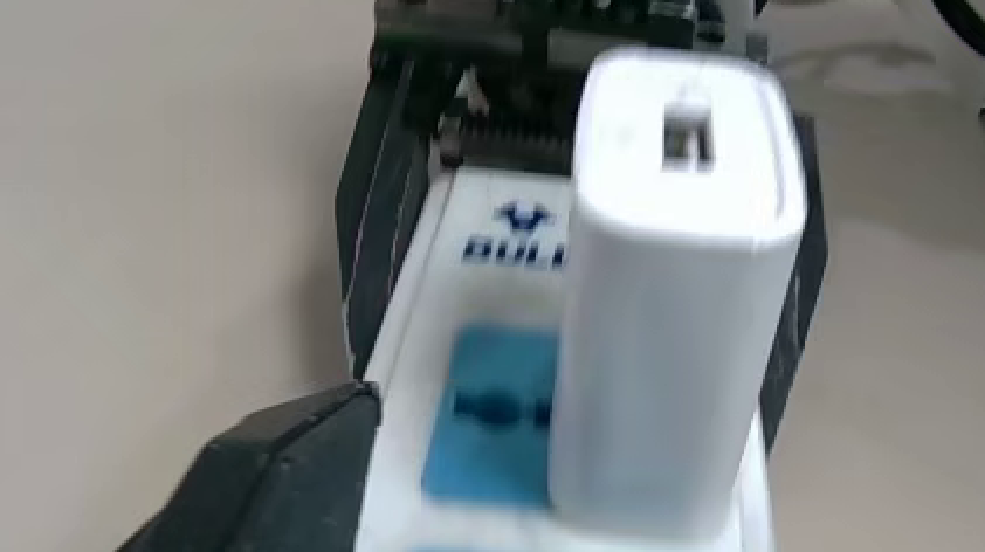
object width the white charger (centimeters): 2.3
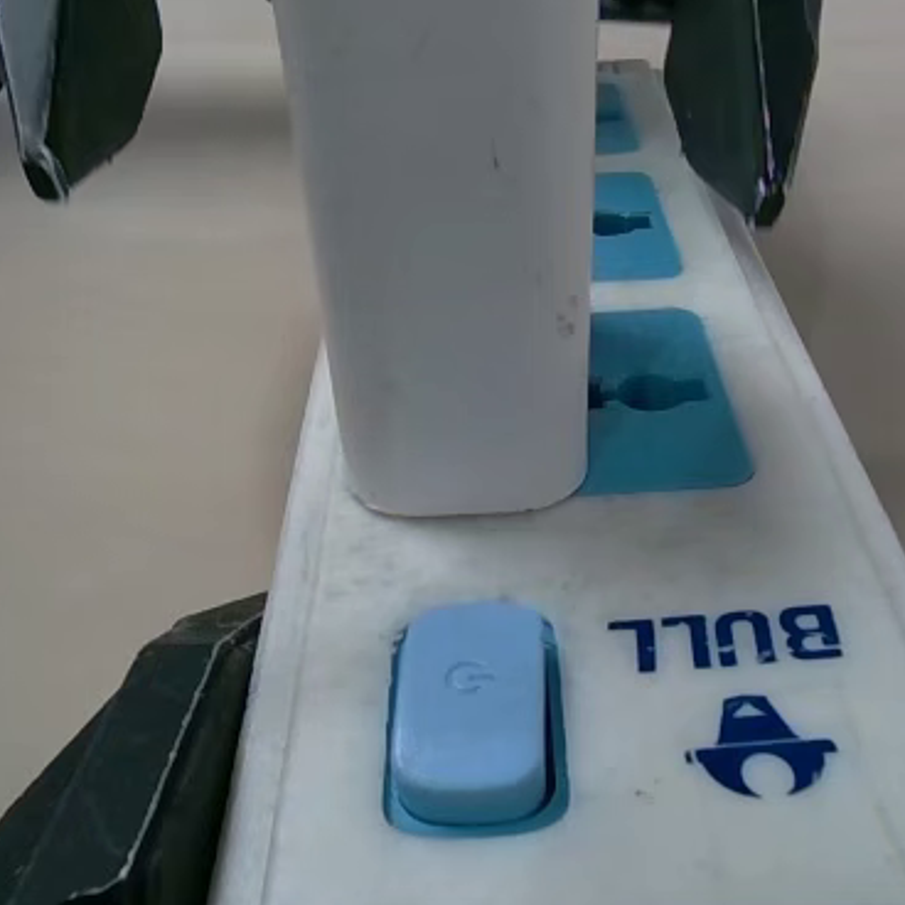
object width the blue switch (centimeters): 1.1
